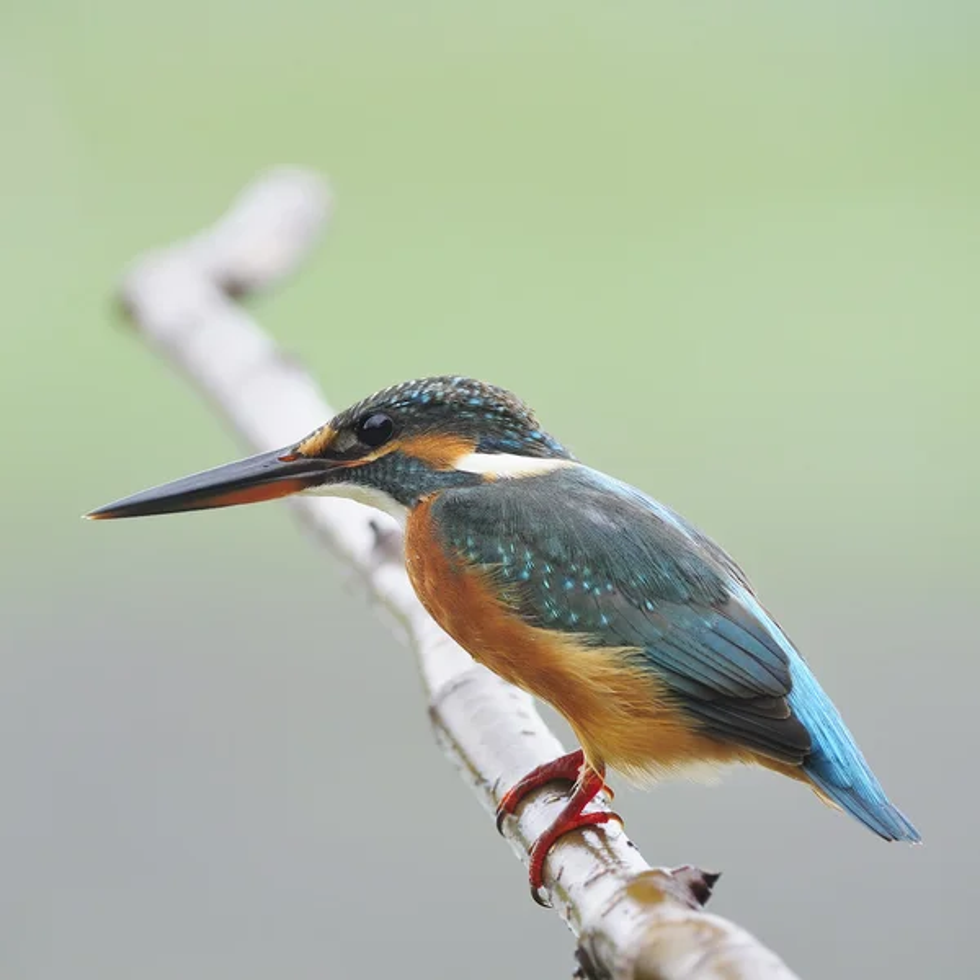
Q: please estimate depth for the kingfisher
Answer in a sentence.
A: Looking through the camera, the kingfisher is about 16.1 inches away.
